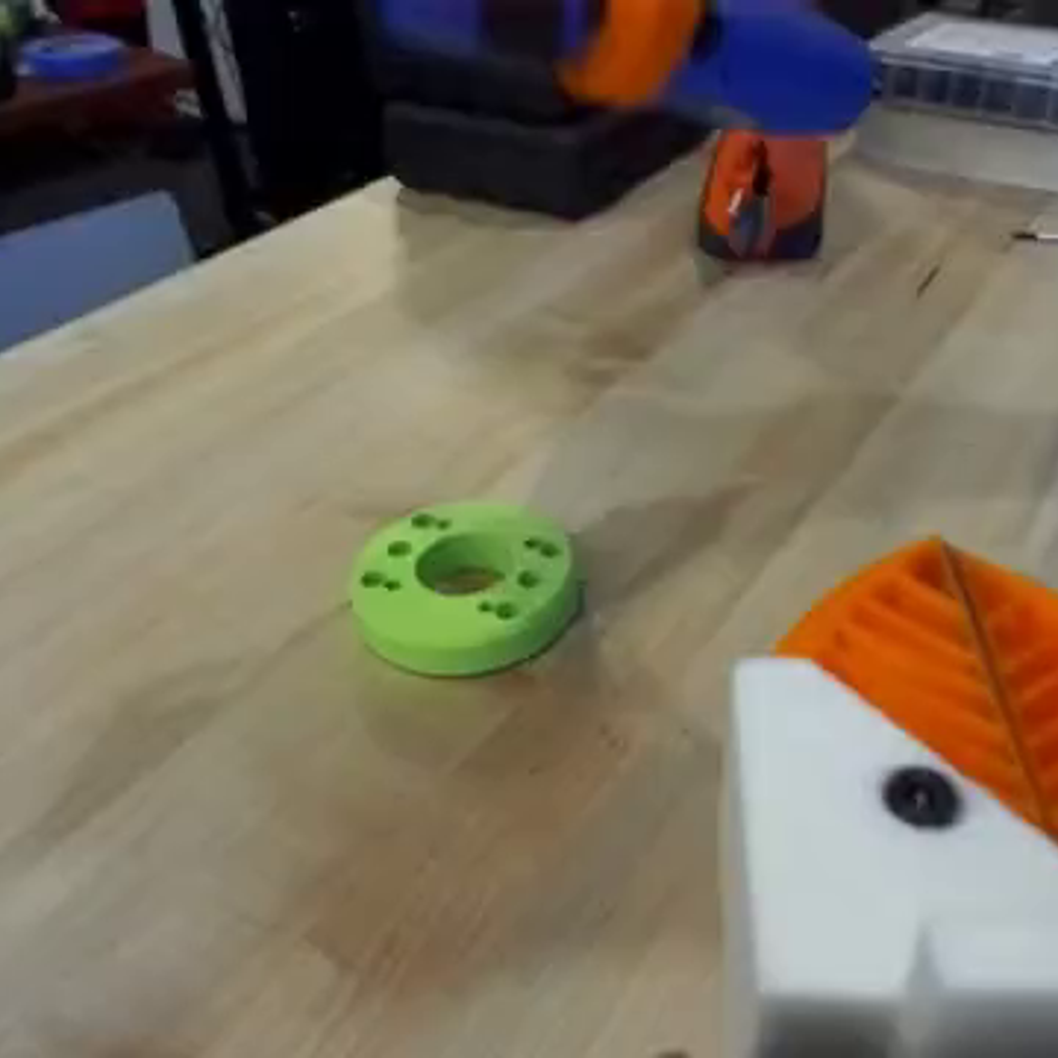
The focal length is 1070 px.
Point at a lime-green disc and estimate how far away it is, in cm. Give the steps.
Pixel: (468, 586)
Edge pixels: (351, 589), (580, 589)
Apparent size = 580 − 351 = 229 px
Real size ≈ 8.8 cm
Distance from the camera = focal length × real size / apparent size = 1070 × 8.8 / 229 = 41.1 cm
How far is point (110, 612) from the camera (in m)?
0.428
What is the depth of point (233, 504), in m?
0.486
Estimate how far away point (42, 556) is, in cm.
45.7
